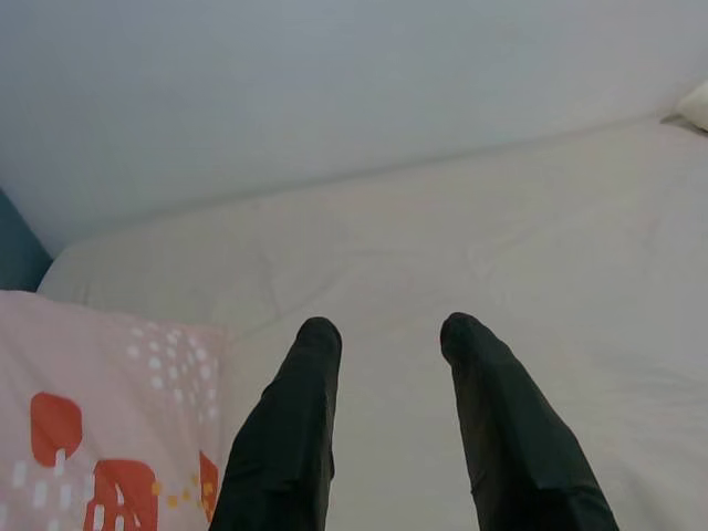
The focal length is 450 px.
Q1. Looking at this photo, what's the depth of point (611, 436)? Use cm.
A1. I'd estimate 42.7 centimetres.

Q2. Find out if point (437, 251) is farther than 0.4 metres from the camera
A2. Yes.

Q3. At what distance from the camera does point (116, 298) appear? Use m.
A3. Point (116, 298) sits about 0.654 metres away.

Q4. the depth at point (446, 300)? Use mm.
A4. It's about 579 millimetres away.

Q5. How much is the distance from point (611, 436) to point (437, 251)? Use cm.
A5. Close to 31.7 centimetres.

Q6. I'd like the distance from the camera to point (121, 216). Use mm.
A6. I'd say 799 millimetres.

